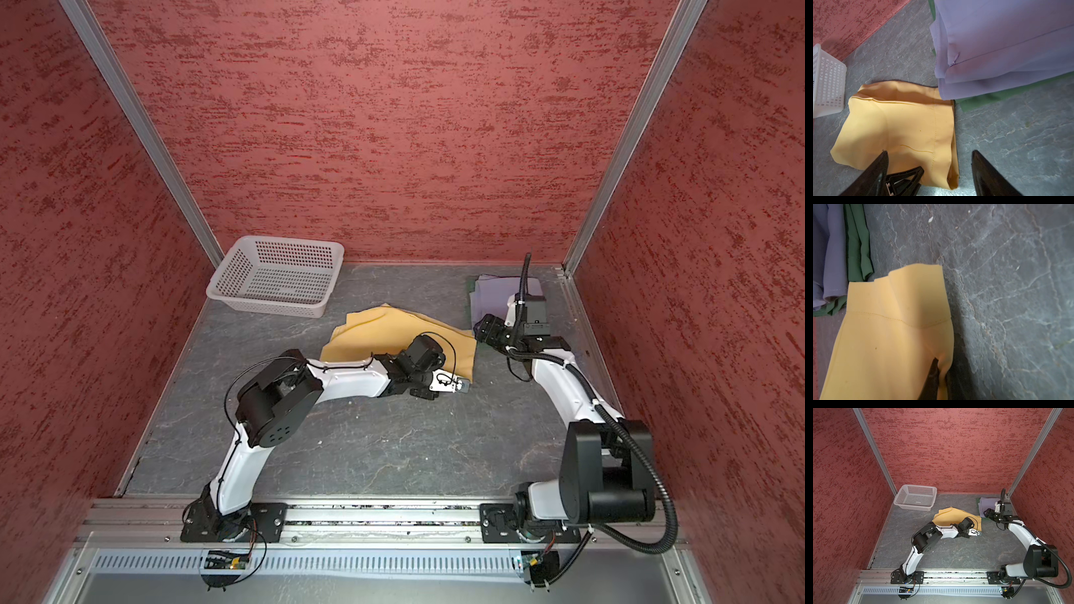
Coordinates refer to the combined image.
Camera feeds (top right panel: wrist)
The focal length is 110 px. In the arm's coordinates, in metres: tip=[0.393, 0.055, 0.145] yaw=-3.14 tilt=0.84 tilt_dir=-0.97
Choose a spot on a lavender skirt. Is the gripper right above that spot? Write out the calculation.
Lavender skirt: pixel (1010, 42)
Going straight down, the gripper lands at: (966, 138)
Error right in the picture ≈ 0.074 m
Error up in the picture ≈ 0.116 m
Picture right, in the arm's axes = (cos(yaw), sin(yaw)) = (cos(-3.14), sin(-3.14)) = (-1.000, -0.002)
Picture up, in the arm's axes = (-sin(yaw), cos(yaw)) = (0.002, -1.000)
Move = error right * picture right + error up * picture up = 0.074 * (-1.000, -0.002) + 0.116 * (0.002, -1.000) = (-0.074, -0.116) m
New position = tip + move = (0.393, 0.055) + (-0.074, -0.116) = (0.319, -0.061) m
Distance to move = sqrt((-0.074)^2 + (-0.116)^2) = 0.138 m
Lined up (within 0.02 m)? 0.138 >= 0.02, so no
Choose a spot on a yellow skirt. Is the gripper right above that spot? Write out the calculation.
Yellow skirt: pixel (900, 122)
Going straight down, the gripper lands at: (966, 138)
Error right in the picture ≈ -0.146 m
Error up in the picture ≈ 0.024 m
Picture right, in the arm's axes = (cos(yaw), sin(yaw)) = (cos(-3.14), sin(-3.14)) = (-1.000, -0.002)
Picture up, in the arm's axes = (-sin(yaw), cos(yaw)) = (0.002, -1.000)
Move = error right * picture right + error up * picture up = -0.146 * (-1.000, -0.002) + 0.024 * (0.002, -1.000) = (0.146, -0.024) m
New position = tip + move = (0.393, 0.055) + (0.146, -0.024) = (0.539, 0.031) m
Distance to move = sqrt(0.146^2 + (-0.024)^2) = 0.148 m
Lined up (within 0.02 m)? 0.148 >= 0.02, so no
